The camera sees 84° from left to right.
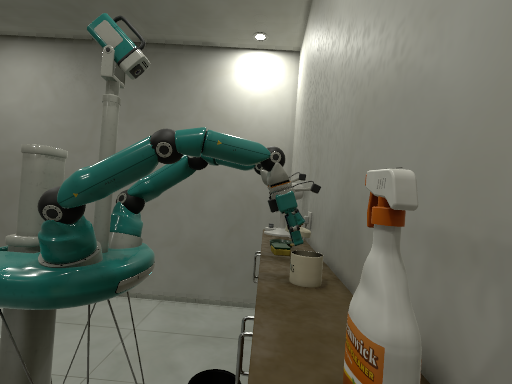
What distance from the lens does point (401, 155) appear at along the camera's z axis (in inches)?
19.91

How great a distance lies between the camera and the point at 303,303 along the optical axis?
2.054 feet

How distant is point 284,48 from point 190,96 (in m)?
1.054

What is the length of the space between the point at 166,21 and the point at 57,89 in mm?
1401

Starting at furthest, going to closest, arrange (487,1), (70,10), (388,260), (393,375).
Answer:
(70,10), (487,1), (388,260), (393,375)

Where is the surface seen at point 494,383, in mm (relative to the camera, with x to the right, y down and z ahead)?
(230, 185, 276)

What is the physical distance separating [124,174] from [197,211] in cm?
218.2

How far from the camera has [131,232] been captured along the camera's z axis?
1093 millimetres

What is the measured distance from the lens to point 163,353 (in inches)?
77.02

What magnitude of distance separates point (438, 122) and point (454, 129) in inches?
1.59

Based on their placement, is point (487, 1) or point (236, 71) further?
point (236, 71)

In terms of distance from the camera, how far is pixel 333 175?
1018 millimetres

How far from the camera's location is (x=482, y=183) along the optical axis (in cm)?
31.1

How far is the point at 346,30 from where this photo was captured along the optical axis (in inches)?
38.67

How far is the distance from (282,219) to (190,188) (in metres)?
1.451

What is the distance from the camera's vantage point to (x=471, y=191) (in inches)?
12.85

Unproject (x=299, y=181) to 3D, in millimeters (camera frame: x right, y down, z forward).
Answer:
(317, -76, 2082)

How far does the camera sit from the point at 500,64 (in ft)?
0.977

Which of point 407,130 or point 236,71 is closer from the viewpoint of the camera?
point 407,130

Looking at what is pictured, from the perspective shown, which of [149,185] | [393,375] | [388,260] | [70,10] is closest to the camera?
[393,375]

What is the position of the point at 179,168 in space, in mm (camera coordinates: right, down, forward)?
(-297, -91, 1112)

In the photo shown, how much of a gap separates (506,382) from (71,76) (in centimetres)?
369.3
